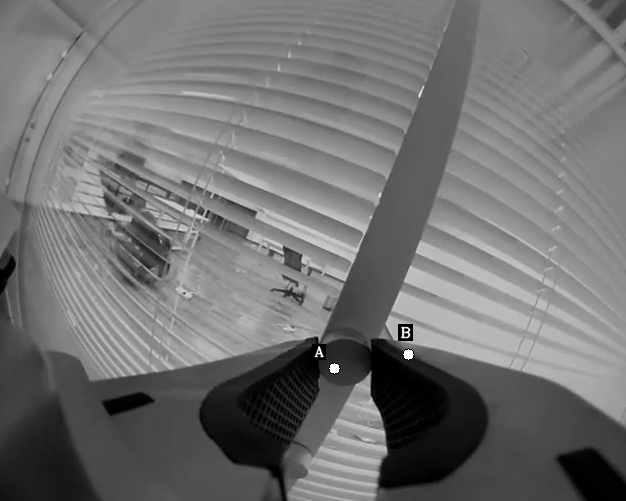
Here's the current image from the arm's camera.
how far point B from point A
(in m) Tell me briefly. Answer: Around 0.032 m.
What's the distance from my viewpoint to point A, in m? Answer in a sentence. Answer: Its depth is about 0.076 m.
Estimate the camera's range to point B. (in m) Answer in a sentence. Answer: The camera is 0.059 m from point B.
